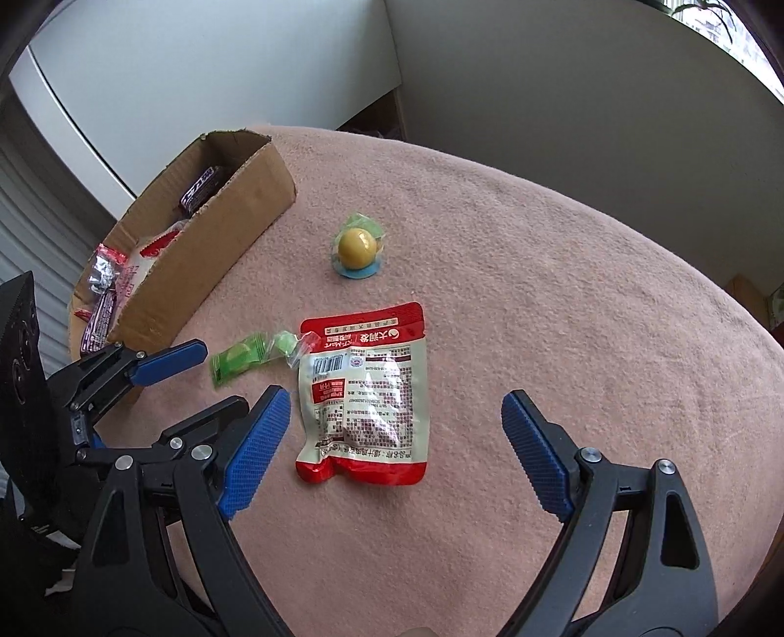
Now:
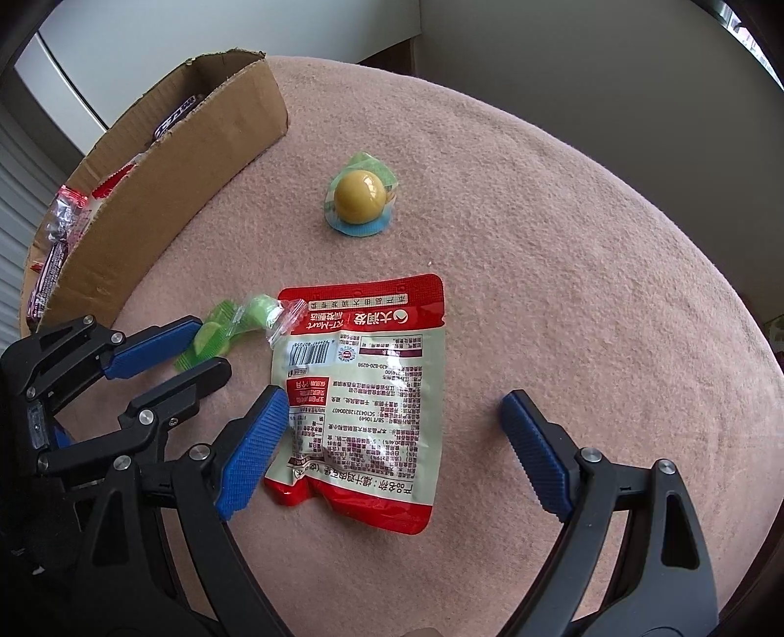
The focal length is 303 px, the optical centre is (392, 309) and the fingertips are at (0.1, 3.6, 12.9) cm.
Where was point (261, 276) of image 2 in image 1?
[289, 314]
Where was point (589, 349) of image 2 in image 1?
[545, 340]
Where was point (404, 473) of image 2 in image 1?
[404, 443]
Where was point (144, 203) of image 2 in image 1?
[188, 262]
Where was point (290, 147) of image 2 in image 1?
[300, 212]
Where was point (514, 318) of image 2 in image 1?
[479, 324]
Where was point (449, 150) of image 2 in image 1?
[422, 202]
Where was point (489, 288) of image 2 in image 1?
[457, 305]
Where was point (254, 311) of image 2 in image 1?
[278, 343]
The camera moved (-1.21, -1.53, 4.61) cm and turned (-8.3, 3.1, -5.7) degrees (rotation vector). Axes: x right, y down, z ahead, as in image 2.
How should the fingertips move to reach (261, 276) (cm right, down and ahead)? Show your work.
Same point in image 1: (289, 314)
Lens distortion: too large to triangulate
Estimated depth ≈ 14.1 cm
Right of the camera ≈ -6.5 cm
Down from the camera ≈ -1.7 cm
From the fingertips = (right, down, depth) - fingertips = (-6.5, -1.7, 14.1) - (0.1, 3.6, 12.9) = (-6.6, -5.3, 1.2) cm
Between the fingers? no
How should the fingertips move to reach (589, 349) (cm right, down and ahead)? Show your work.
Same point in image 1: (545, 340)
Lens distortion: too large to triangulate
Estimated depth ≈ 11.5 cm
Right of the camera ≈ 8.9 cm
Down from the camera ≈ 1.8 cm
From the fingertips = (right, down, depth) - fingertips = (8.9, 1.8, 11.5) - (0.1, 3.6, 12.9) = (8.8, -1.8, -1.4) cm
Between the fingers? no
